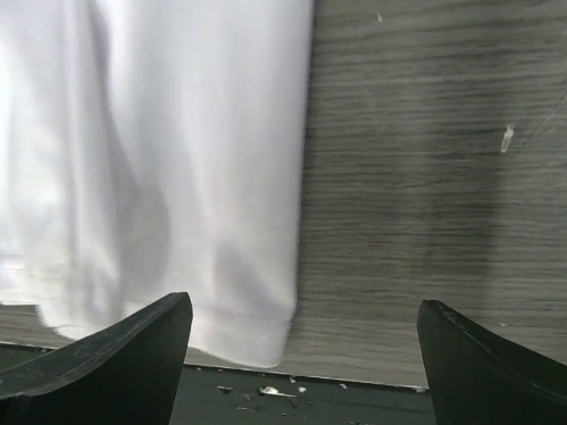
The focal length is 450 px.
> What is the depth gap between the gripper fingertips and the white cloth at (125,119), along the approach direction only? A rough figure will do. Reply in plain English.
The gripper's remaining advance to be level with the white cloth at (125,119) is 7 centimetres.
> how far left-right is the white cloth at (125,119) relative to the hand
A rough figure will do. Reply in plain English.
The TCP must translate sideways to align with the white cloth at (125,119), by 7 centimetres to the left.
